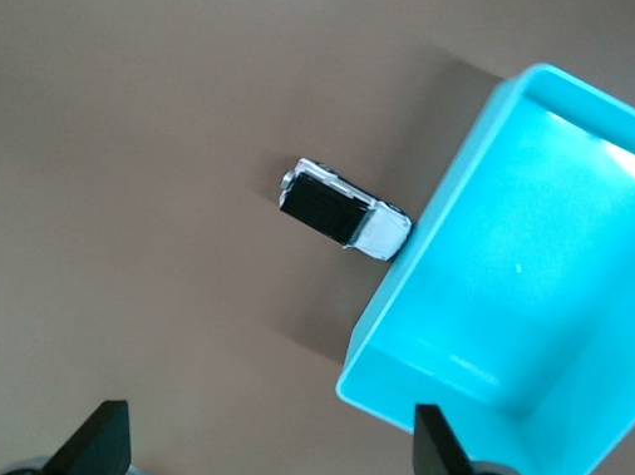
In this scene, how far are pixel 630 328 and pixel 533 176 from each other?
172 mm

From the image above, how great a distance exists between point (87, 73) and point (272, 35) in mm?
190

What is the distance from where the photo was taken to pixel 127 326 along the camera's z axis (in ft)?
1.824

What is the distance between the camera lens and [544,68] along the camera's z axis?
0.341m

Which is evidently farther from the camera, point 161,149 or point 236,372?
point 236,372

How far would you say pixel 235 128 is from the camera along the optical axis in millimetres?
476

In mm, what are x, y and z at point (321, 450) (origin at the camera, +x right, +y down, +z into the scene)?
(5, 256, 581)

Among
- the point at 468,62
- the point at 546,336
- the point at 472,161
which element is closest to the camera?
the point at 472,161

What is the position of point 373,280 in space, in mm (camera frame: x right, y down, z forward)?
(58, 45, 512)

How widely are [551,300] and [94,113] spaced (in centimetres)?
50.1

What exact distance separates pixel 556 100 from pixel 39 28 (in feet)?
1.591

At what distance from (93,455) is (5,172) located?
49.4 centimetres

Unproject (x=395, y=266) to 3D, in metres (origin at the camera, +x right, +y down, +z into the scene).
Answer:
(0.075, 0.028, 0.470)

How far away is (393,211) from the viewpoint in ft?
1.514

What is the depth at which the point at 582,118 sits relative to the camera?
425mm

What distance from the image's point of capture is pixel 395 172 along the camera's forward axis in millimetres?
477

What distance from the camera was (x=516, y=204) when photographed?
47.4cm

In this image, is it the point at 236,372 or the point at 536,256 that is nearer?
the point at 536,256

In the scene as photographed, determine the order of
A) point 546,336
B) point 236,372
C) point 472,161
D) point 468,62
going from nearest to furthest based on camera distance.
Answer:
point 472,161 < point 468,62 < point 546,336 < point 236,372

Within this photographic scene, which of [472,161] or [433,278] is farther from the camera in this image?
[433,278]

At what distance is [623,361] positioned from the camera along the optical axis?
45.2cm

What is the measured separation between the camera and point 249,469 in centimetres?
60.1

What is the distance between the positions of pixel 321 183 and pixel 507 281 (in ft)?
0.718
